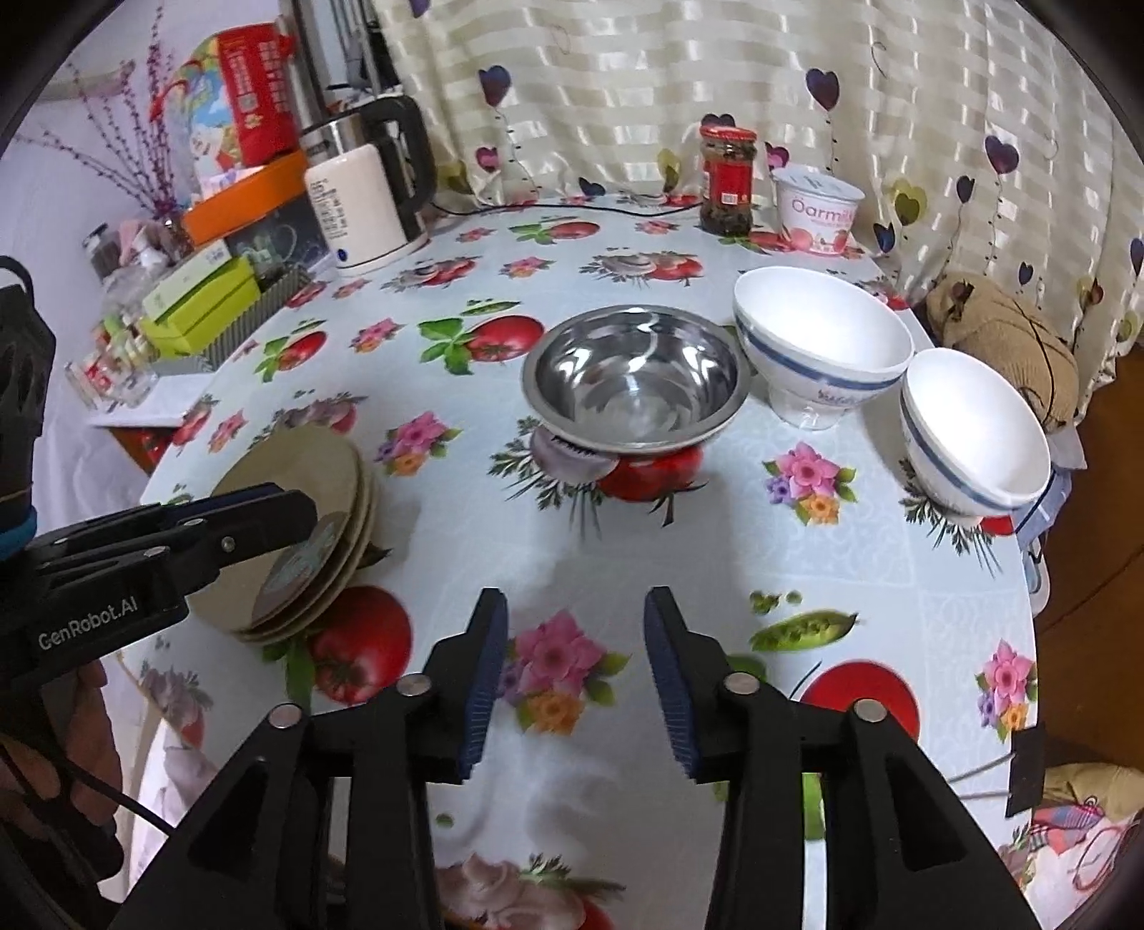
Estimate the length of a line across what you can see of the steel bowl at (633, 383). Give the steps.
Actual span ≈ 12.6 cm
Edges: (521, 381), (750, 381)
Apparent span = 750 − 521 = 229 px
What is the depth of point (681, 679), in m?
0.082
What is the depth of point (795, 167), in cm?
44.4
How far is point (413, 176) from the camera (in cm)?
45.5
